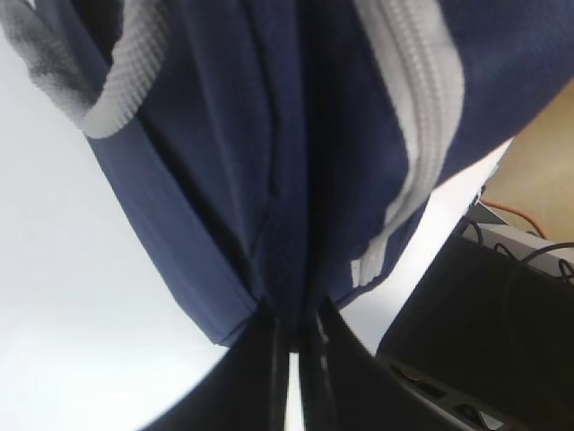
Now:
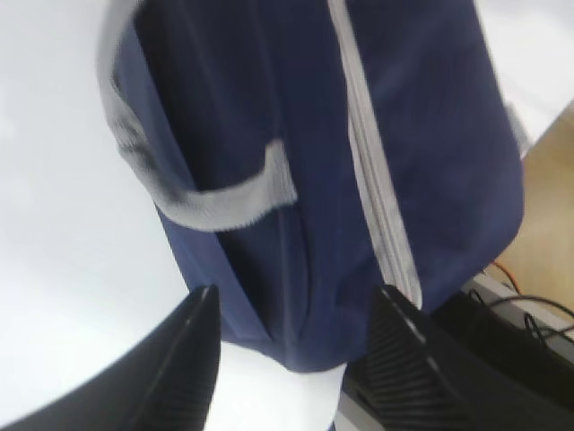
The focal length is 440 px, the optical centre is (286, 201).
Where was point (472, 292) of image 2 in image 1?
[498, 246]
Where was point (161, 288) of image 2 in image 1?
[154, 301]
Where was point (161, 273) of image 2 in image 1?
[151, 283]
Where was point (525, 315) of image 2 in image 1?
[559, 262]
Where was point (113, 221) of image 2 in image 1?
[84, 232]
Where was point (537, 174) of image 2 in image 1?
[547, 112]
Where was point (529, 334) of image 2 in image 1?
[568, 281]
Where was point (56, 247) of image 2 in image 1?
[24, 272]
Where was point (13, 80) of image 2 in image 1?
out of view
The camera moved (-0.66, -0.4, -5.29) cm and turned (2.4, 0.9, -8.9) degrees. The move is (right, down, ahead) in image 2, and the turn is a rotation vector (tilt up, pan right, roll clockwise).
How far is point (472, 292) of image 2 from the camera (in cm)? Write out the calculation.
In image 1: (498, 246)
Lens distortion: small
Corrected for the turn = (498, 246) rotated by (-2.4, -0.9, 8.9) degrees = (480, 296)
Parallax in x = 480 - 472 = 8 px, too small to triangulate
Depth ≈ 90.4 cm
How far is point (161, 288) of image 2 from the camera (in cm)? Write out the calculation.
In image 1: (154, 301)
Lens distortion: small
Corrected for the turn = (154, 301) rotated by (-2.4, -0.9, 8.9) degrees = (130, 298)
Parallax in x = 130 - 161 = -31 px
Pixels from centre = 130 - 286 = -156 px
Depth = (focal length · move right - pixels from centre · move ahead) / parallax = (440 · (-0.66) - (-156) · (-5.29)) / (-31) = (-290.4 - 825.24) / (-31) = -1115.64 / (-31) = 36.0 cm
